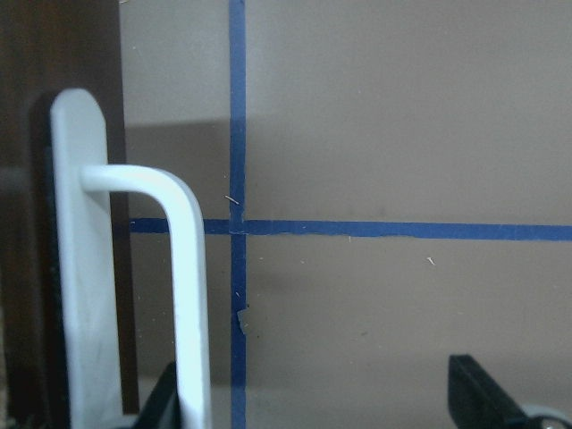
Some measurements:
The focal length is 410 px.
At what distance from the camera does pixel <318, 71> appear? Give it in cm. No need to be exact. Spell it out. twenty-six centimetres
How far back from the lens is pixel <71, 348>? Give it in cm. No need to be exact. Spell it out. twelve centimetres
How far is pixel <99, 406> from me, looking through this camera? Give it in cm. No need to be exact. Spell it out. thirteen centimetres
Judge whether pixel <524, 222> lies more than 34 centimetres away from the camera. no
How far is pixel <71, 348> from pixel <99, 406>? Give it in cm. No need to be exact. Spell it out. two centimetres
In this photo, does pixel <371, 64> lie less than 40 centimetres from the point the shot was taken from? yes
